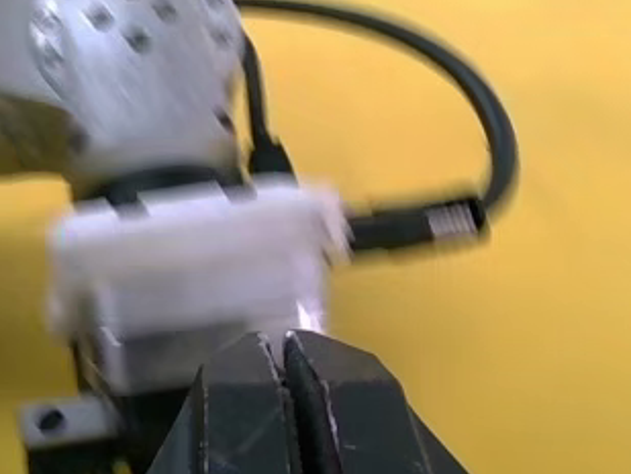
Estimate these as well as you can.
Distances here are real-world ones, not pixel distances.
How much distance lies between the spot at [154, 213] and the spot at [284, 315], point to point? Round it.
They're about 3 centimetres apart.

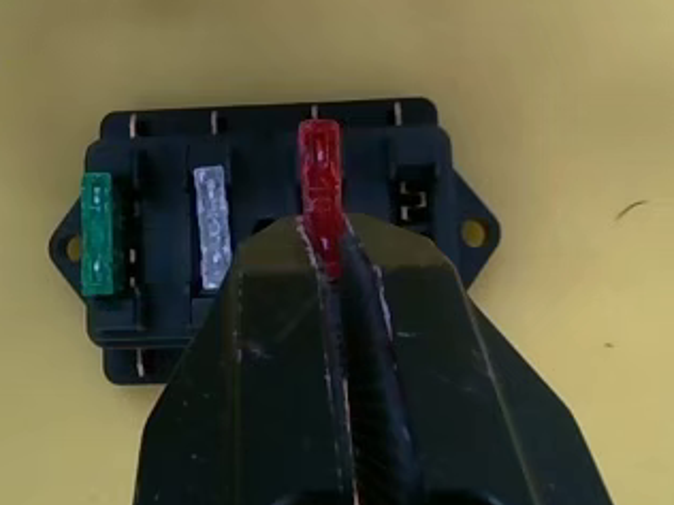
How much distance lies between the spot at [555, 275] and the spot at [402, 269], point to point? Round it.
They're about 9 centimetres apart.

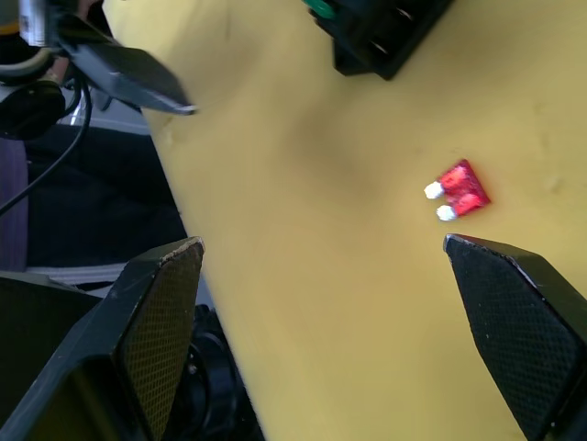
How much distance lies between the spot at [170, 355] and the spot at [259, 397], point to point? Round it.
They're about 14 centimetres apart.

